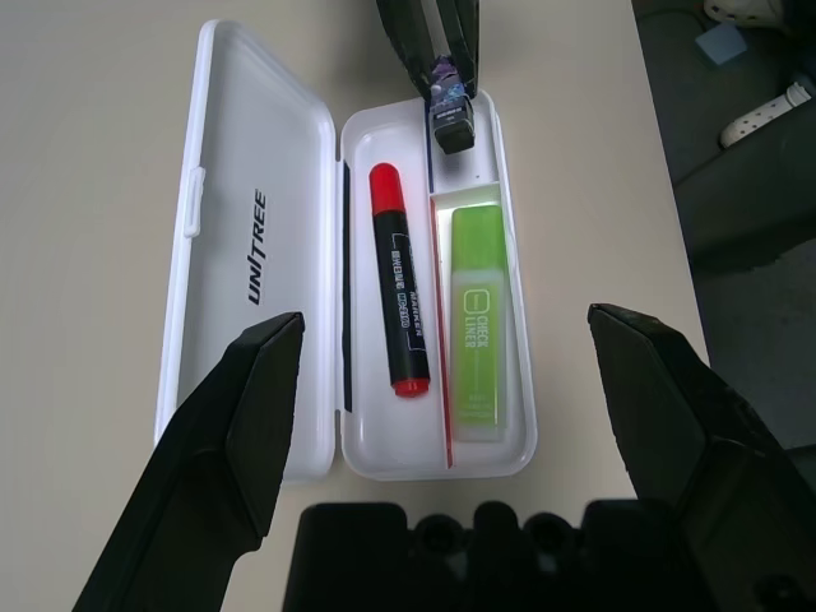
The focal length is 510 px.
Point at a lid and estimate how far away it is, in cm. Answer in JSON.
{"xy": [256, 247], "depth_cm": 21.6}
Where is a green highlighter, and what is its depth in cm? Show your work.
Position in the image: (477, 251)
Endpoints: (478, 207), (478, 441)
Apparent size = 441 − 207 = 234 px
True size ≈ 11.0 cm
Depth = focal length × true size / apparent size = 510 × 11.0 / 234 = 24.0 cm
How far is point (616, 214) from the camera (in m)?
0.239
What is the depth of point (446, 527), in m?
0.065
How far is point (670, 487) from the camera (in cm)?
8.5
